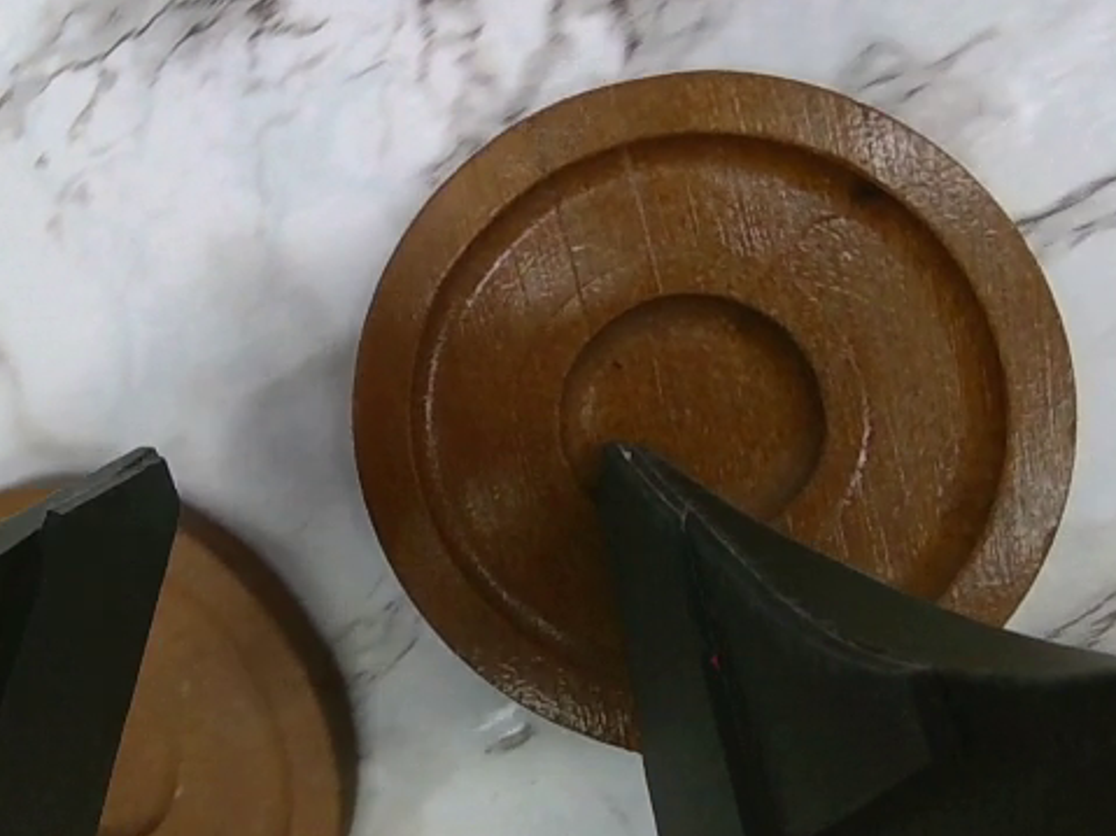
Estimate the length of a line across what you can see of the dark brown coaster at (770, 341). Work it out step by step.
Real span ~ 10.8 cm
Edge pixels: (366, 496), (1042, 277)
Apparent span = sqrt((1042 - 366)**2 + (496 - 277)**2) = 711 px
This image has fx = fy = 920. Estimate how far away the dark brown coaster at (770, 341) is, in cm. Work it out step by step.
Depth = focal length * real span / apparent span = 920 * 10.8 / 711 = 14.0 cm
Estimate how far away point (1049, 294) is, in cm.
13.0
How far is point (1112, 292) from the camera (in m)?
0.137
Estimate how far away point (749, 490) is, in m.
0.146
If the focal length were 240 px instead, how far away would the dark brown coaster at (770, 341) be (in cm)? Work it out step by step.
Depth = focal length * real span / apparent span = 240 * 10.8 / 711 = 3.6 cm
